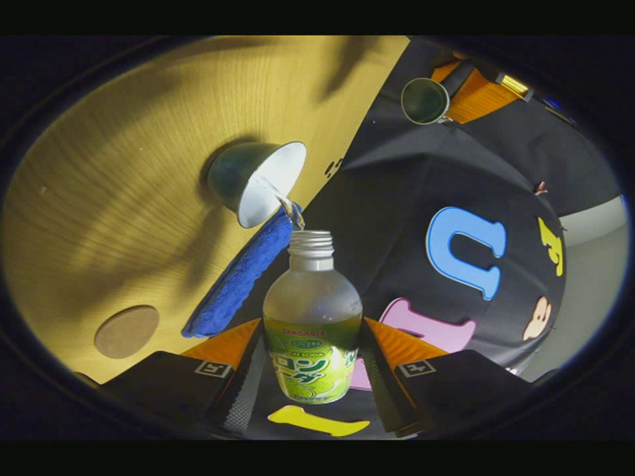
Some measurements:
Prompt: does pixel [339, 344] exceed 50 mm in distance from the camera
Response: yes

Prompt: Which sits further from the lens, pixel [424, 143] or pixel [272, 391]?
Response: pixel [424, 143]

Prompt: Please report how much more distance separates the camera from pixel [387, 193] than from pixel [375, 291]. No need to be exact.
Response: about 94 mm

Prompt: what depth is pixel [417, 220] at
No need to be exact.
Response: about 549 mm

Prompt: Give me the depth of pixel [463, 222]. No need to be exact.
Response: about 522 mm

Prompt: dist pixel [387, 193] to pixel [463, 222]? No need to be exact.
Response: about 257 mm

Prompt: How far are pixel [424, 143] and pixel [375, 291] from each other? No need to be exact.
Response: about 584 mm

